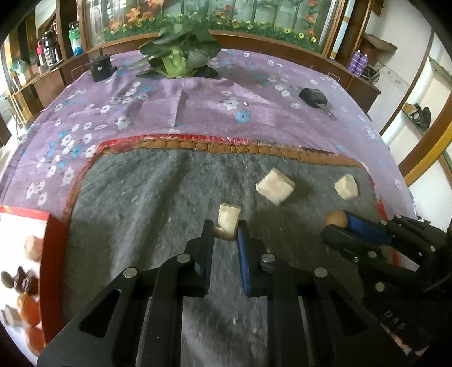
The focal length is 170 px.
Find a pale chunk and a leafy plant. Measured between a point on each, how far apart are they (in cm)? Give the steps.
Pale chunk: pixel (275, 186), depth ≈ 14.4 cm
Leafy plant: pixel (182, 48), depth ≈ 23.1 cm
Difference across the image ≈ 26.6 cm
Depth difference = 23.1 − 14.4 = 8.7 cm
Distance = √(difference across the image² + depth difference²) = √(26.6² + 8.7²) = 28.0 cm
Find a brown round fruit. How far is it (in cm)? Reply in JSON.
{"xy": [338, 218], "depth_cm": 11.6}
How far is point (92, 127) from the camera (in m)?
0.198
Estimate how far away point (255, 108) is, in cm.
22.7
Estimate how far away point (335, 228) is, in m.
0.110
